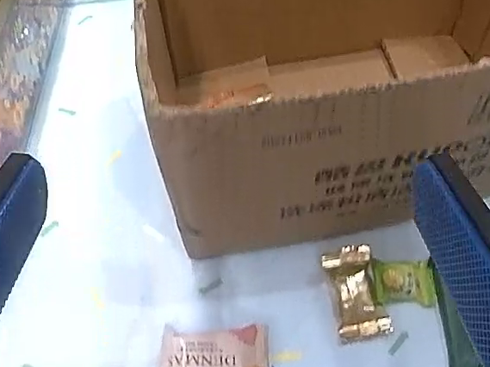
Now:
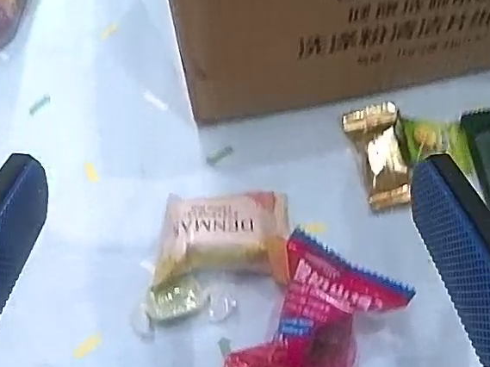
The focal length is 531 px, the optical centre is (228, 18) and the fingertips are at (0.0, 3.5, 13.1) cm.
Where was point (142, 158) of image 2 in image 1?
[141, 288]
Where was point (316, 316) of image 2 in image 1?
out of view
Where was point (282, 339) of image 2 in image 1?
out of view
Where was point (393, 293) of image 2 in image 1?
out of view
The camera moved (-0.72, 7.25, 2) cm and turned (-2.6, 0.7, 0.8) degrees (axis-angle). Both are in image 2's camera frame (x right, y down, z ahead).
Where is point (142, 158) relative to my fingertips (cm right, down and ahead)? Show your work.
Same point in image 1: (141, 288)
Lens distortion: too large to triangulate
Estimated depth ≈ 26.5 cm
Right of the camera ≈ -4.5 cm
Down from the camera ≈ 7.3 cm
Offset = (right, down, depth) − fingertips = (-4.5, 7.3, 26.5) − (0.0, 3.5, 13.1) = (-4.5, 3.8, 13.4) cm
Would closing now pinch that exact spot? no
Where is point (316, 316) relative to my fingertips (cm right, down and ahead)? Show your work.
Same point in image 1: out of view, so can't triangulate
Estimated depth ≈ 17.5 cm
Right of the camera ≈ 3.3 cm
Down from the camera ≈ 11.2 cm
Offset = (right, down, depth) − fingertips = (3.3, 11.2, 17.5) − (0.0, 3.5, 13.1) = (3.3, 7.7, 4.4) cm
Would closing now pinch that exact spot? no
